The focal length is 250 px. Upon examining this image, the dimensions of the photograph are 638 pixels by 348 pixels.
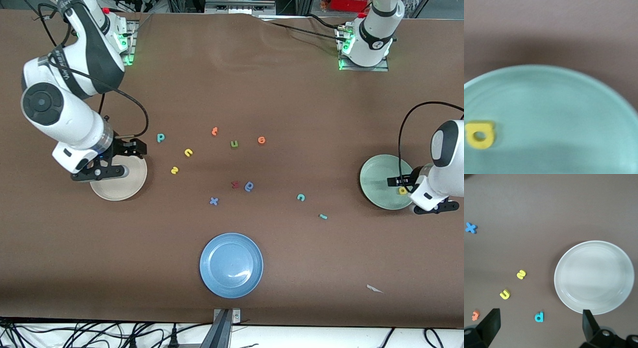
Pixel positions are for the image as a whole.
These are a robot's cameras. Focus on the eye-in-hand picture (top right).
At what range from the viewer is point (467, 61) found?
20.4 centimetres

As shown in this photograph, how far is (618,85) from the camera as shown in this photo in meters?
0.21

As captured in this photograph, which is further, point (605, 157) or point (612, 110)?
point (605, 157)

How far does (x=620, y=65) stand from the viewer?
207mm

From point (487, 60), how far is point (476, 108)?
0.04 metres

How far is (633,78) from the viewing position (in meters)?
0.21

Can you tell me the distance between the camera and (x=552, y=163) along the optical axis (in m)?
0.22

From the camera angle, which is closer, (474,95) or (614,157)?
(474,95)

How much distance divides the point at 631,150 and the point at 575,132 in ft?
0.15

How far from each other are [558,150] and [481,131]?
69 millimetres

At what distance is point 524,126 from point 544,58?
5.9 centimetres

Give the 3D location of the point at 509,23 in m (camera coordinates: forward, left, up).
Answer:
(0.197, 0.032, 0.048)

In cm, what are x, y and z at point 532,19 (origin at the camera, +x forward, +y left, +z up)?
(19.7, 1.4, 5.0)

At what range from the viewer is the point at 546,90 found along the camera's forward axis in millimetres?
200

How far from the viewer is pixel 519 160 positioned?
22.1 centimetres

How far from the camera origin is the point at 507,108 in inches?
8.09

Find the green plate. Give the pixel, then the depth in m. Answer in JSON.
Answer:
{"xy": [578, 139], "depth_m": 0.215}
